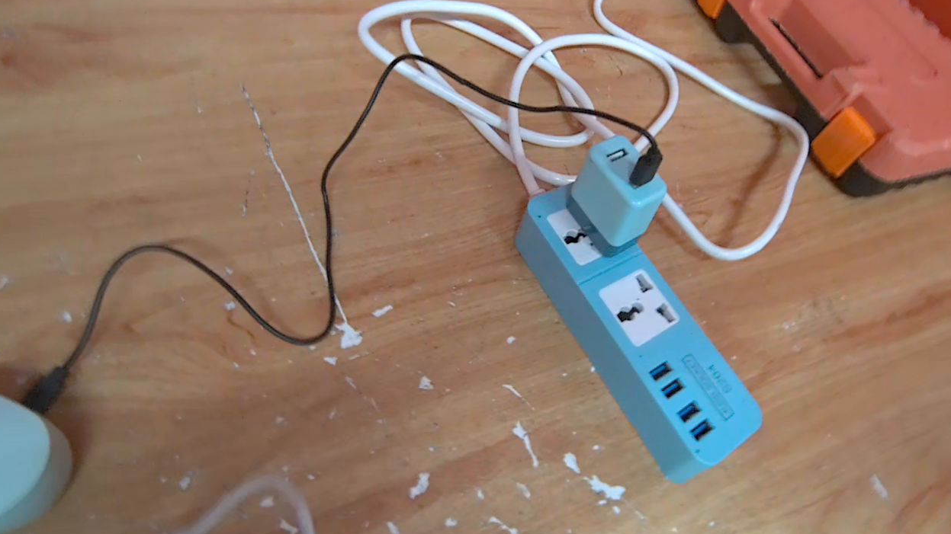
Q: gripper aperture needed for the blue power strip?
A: 5.6 cm
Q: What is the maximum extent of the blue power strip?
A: 15.6 cm
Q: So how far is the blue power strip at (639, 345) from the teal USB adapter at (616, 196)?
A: 7.0 cm
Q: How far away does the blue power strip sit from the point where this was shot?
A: 25.8 cm
